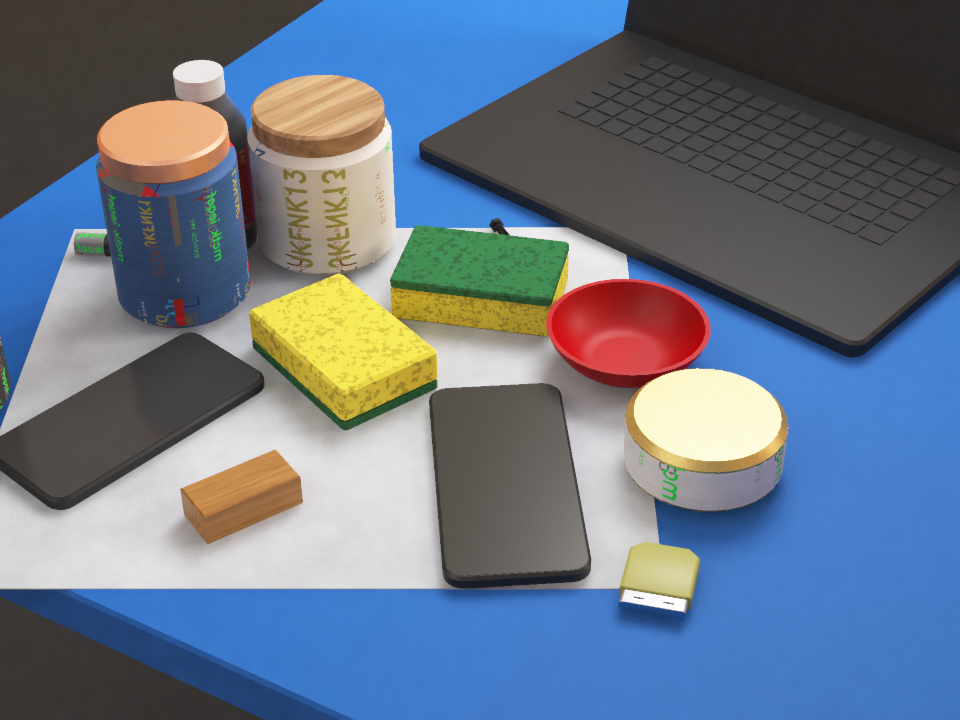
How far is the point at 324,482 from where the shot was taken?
34.78 inches

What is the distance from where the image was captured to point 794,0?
3.872 ft

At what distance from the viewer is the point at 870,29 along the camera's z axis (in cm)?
114.8

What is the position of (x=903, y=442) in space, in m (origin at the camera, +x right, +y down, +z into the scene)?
(0.231, 0.045, 0.907)

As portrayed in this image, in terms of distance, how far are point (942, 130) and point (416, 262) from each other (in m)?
0.391

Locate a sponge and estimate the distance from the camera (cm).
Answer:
(479, 279), 98.4 cm

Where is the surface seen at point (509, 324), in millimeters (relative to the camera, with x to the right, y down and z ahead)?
(17, -21, 984)

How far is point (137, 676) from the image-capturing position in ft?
6.332

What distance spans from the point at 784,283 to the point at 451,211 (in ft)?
0.751

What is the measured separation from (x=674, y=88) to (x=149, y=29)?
2.263 meters

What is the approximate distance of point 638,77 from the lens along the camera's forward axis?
1220mm

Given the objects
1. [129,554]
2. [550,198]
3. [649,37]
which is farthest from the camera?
[649,37]

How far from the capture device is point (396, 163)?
3.770 feet

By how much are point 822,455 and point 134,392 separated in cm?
38.2

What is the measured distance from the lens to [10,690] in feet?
6.281

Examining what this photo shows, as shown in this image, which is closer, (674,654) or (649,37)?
(674,654)

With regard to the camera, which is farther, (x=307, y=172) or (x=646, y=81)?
(x=646, y=81)

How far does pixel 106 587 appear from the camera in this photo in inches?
32.37
